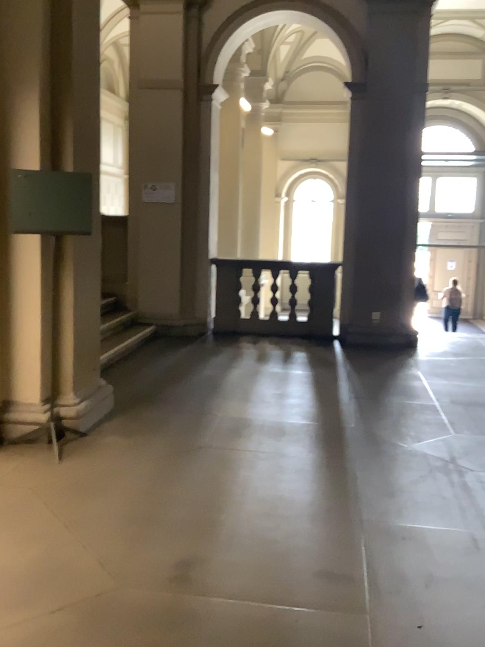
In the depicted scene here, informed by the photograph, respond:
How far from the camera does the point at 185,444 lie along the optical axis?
4.48m

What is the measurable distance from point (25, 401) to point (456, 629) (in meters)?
3.14

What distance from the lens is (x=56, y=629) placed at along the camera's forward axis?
251cm

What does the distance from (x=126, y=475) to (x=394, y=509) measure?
1538mm

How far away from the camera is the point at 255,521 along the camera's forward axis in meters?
3.41

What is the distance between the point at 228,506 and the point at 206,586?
771 mm

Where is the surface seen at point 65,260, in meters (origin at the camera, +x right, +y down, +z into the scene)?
(-1.17, -0.42, 4.33)

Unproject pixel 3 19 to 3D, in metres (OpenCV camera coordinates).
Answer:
(-1.52, -1.93, 4.09)

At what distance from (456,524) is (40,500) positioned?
7.13ft

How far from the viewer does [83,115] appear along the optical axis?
4653 mm

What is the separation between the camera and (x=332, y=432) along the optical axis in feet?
15.8

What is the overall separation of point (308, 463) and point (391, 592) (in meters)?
1.42

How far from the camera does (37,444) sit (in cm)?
439

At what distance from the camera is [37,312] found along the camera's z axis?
4.44m

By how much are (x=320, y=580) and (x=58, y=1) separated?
151 inches

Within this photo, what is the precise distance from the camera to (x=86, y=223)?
4494 mm

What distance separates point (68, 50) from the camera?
4406 mm

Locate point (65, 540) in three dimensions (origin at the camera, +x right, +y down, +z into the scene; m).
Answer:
(-0.83, 1.02, 3.15)
